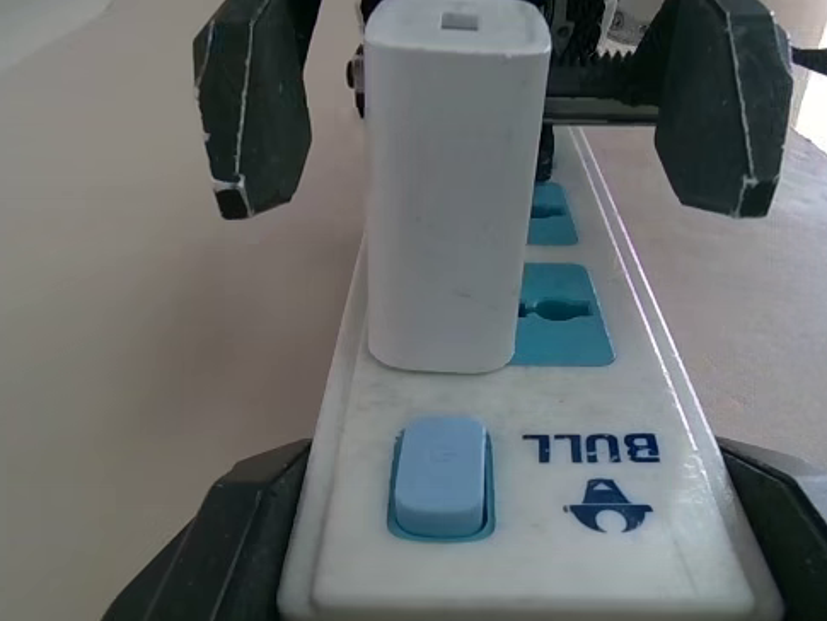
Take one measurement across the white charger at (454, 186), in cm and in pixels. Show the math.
True span ≈ 2.2 cm
Opposite edges: (369, 186), (534, 186)
Apparent span = 534 - 369 = 165 px
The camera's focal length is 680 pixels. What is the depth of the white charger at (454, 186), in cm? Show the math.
Distance from the camera = focal length × true span / apparent span = 680 × 2.2 / 165 = 9.1 cm
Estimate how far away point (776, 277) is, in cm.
18.6
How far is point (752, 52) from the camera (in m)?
0.083
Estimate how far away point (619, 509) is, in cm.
8.3
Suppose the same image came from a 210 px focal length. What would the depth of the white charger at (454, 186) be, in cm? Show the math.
Distance from the camera = focal length × true span / apparent span = 210 × 2.2 / 165 = 2.8 cm
